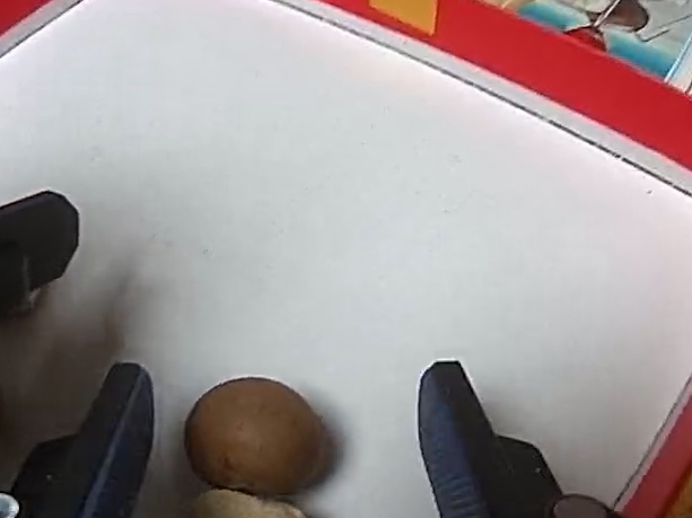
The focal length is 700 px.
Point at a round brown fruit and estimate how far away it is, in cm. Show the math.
Location: (254, 433)
Opposite edges: (185, 436), (326, 436)
Span in the image = 326 - 185 = 141 px
Actual span ≈ 2.6 cm
Depth = focal length × actual span / span in the image = 700 × 2.6 / 141 = 12.9 cm
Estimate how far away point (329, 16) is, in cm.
22.3
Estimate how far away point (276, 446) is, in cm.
11.7
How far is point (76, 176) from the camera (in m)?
0.20
